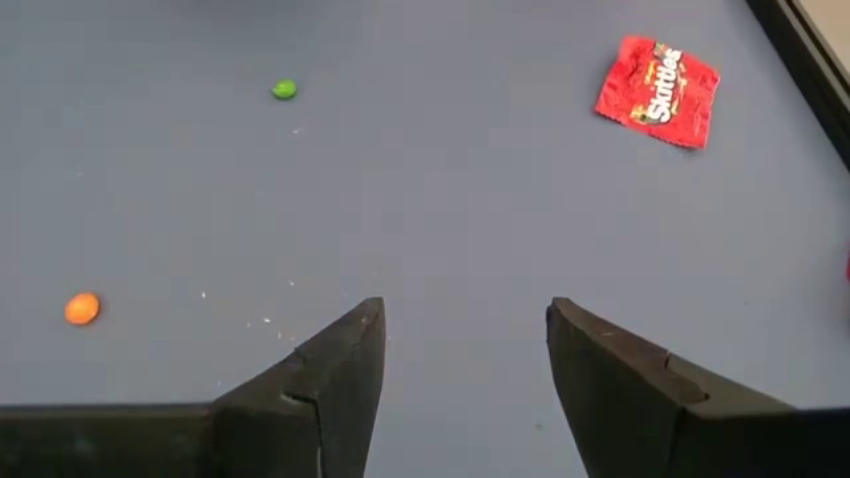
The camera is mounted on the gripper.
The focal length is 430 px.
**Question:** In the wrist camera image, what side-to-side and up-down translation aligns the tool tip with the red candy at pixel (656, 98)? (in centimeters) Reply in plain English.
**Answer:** Needs 14.5cm to the right and 4.4cm up to point at the red candy at pixel (656, 98).

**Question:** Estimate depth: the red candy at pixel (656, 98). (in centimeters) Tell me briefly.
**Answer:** About 29.0cm from the camera.

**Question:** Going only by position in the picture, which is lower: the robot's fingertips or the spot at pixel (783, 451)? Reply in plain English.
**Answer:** The spot at pixel (783, 451) is lower in the picture.

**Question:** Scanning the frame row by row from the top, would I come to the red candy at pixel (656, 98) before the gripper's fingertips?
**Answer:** Yes.

